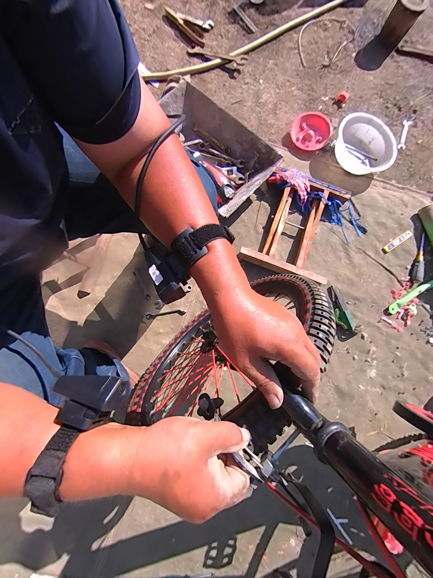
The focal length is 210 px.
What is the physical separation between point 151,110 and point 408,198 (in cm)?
106.5

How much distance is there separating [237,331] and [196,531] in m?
0.815

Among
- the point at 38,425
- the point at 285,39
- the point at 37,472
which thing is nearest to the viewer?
the point at 37,472

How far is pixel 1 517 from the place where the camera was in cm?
61.0

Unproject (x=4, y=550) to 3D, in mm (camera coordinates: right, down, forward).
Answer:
(-592, 731, 601)

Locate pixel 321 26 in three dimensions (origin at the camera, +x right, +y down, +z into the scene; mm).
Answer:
(519, -1291, 1059)

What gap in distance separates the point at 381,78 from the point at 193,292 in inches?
50.10

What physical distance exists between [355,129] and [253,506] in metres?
1.426

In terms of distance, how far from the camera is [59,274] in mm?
737

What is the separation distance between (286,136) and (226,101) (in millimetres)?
328

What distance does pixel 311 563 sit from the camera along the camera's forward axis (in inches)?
24.53

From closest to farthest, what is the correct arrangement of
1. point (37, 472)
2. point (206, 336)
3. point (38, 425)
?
point (37, 472) → point (38, 425) → point (206, 336)

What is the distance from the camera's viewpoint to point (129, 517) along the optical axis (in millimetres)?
643

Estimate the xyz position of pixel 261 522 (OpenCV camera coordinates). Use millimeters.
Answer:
(134, 696, 641)

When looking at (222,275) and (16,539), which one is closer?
(222,275)

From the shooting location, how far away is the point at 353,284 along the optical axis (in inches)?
30.79

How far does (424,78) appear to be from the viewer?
3.104ft

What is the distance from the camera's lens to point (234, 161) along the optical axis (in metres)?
0.835

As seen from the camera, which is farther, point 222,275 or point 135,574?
point 135,574

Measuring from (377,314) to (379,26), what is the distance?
1.411 metres

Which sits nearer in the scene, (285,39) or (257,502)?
(257,502)

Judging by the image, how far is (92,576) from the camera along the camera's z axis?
59.7 centimetres

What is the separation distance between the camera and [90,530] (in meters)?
0.619
